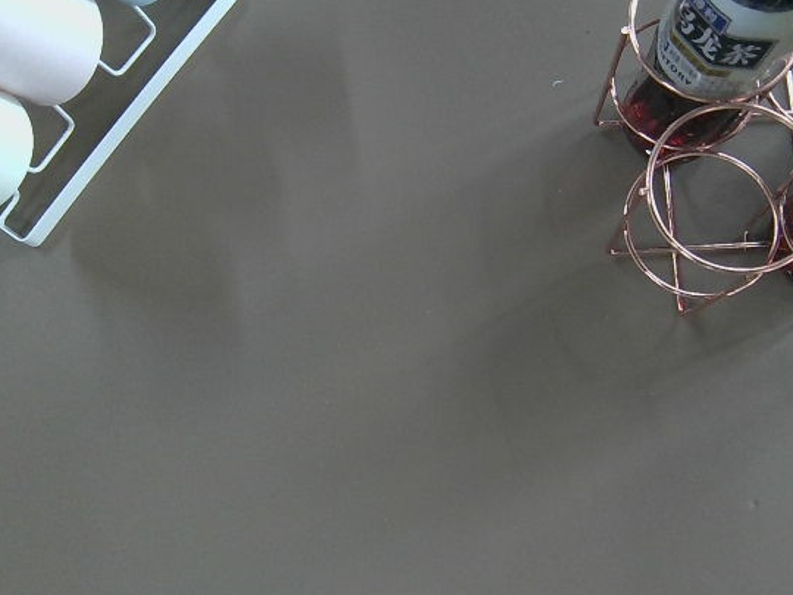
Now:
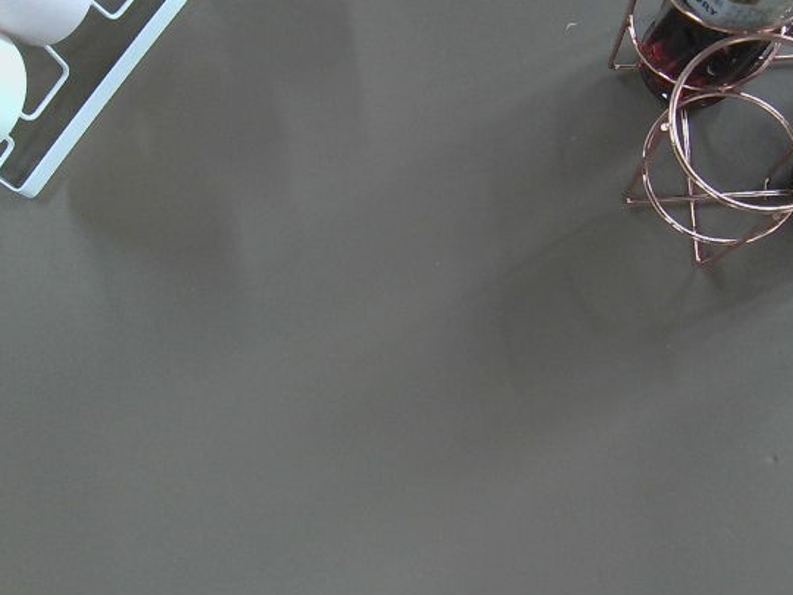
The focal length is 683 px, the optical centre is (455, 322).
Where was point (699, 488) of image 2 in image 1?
[683, 533]
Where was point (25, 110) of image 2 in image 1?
[32, 164]
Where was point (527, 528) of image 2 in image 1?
[516, 572]
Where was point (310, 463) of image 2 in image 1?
[303, 508]
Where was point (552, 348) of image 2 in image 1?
[540, 395]
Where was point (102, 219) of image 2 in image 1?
[103, 268]
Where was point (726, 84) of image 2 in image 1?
[704, 144]
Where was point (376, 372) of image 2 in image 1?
[368, 418]
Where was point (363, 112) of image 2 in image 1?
[357, 165]
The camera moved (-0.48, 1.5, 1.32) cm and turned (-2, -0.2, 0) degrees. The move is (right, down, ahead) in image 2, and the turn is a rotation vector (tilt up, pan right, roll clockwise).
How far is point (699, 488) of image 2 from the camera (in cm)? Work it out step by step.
In image 1: (683, 533)
Lens distortion: small
Without the rotation = (683, 533) rotated by (2, 0.2, 0) degrees = (683, 507)
Disparity in y = 507 - 488 = 19 px
Pixels from centre = 507 - 322 = 185 px
Depth = (focal length · move down - pixels from centre · move ahead) / disparity = (683 · 1.5 - 185 · 1.32) / 19 = (1024.5 - 244.2) / 19 = 780.3 / 19 = 41.1 cm
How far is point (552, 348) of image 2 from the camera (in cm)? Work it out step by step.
In image 1: (540, 395)
Lens distortion: small
Without the rotation = (540, 395) rotated by (2, 0.2, 0) degrees = (542, 371)
Disparity in y = 371 - 348 = 23 px
Pixels from centre = 371 - 322 = 49 px
Depth = (focal length · move down - pixels from centre · move ahead) / disparity = (683 · 1.5 - 49 · 1.32) / 23 = (1024.5 - 64.68) / 23 = 959.82 / 23 = 41.7 cm
